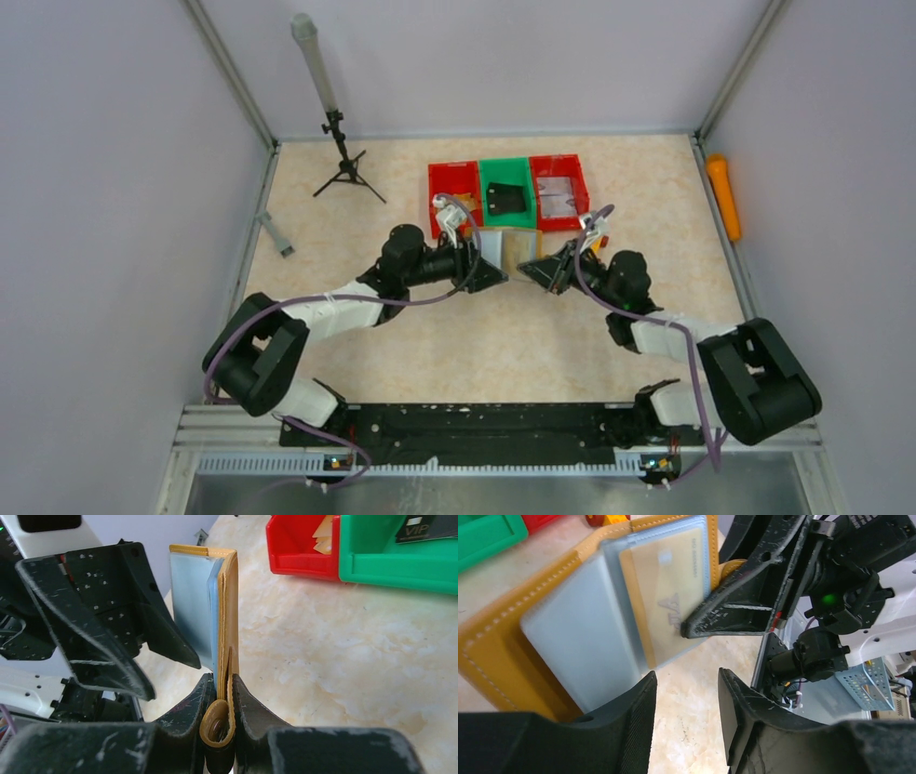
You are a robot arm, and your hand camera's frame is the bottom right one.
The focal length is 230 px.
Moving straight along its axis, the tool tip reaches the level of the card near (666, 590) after 37 millimetres.
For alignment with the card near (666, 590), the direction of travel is left.
